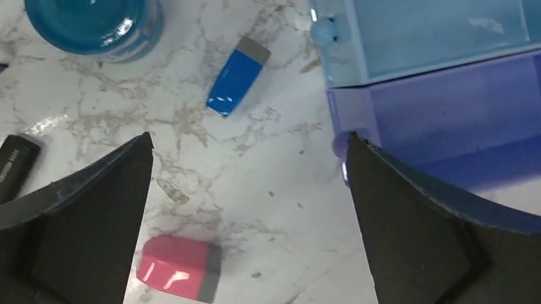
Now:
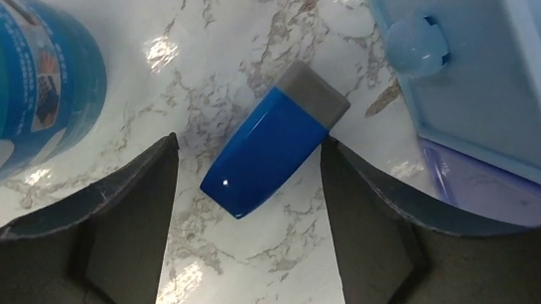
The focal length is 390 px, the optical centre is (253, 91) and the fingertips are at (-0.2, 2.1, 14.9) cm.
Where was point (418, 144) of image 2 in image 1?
[326, 92]
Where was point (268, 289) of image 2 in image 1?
[230, 160]
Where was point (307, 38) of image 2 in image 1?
[275, 25]
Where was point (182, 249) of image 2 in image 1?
[186, 129]
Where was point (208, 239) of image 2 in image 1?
[203, 126]
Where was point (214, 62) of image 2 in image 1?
[224, 29]
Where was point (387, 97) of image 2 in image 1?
[313, 64]
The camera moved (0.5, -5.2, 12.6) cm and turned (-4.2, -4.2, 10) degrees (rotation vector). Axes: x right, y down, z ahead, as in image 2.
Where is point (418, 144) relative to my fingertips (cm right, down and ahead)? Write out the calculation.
In image 1: (326, 92)
Lens distortion: small
Corrected for the turn = (326, 92) rotated by (4.2, 4.2, -10) degrees = (353, 48)
Disparity in y = 48 - 144 = -96 px
Pixels from centre = 48 - 91 = -43 px
Depth = (focal length · move down - pixels from centre · move ahead) / disparity = (390 · (-5.2) - (-43) · 12.6) / (-96) = (-2028 - (-541.8)) / (-96) = -1486.2 / (-96) = 15.5 cm
Right of the camera = (x - centre x) · depth / focal length = (418 - 253) · 15.5 / 390 = 6.6 cm
Down from the camera = (y - centre y) · depth / focal length = (144 - 91) · 15.5 / 390 = 2.1 cm
Offset = (right, down, depth) - fingertips = (6.6, 2.1, 15.5) - (-0.2, 2.1, 14.9) = (6.8, 0.0, 0.6) cm
Is that point where the fingertips would close? no
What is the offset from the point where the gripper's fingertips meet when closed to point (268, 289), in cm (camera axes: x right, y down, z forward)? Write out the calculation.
In image 1: (230, 160)
Lens distortion: small
Corrected for the turn = (230, 160) rotated by (4.2, 4.2, -10) degrees = (268, 131)
Disparity in y = 131 - 289 = -158 px
Pixels from centre = 131 - 91 = 40 px
Depth = (focal length · move down - pixels from centre · move ahead) / disparity = (390 · (-5.2) - 40 · 12.6) / (-158) = (-2028 - 504) / (-158) = -2532 / (-158) = 16.0 cm
Right of the camera = (x - centre x) · depth / focal length = (268 - 253) · 16.0 / 390 = 0.6 cm
Down from the camera = (y - centre y) · depth / focal length = (289 - 91) · 16.0 / 390 = 8.1 cm
Offset = (right, down, depth) - fingertips = (0.6, 8.1, 16.0) - (-0.2, 2.1, 14.9) = (0.8, 6.0, 1.1) cm
Is that point where the fingertips would close? no
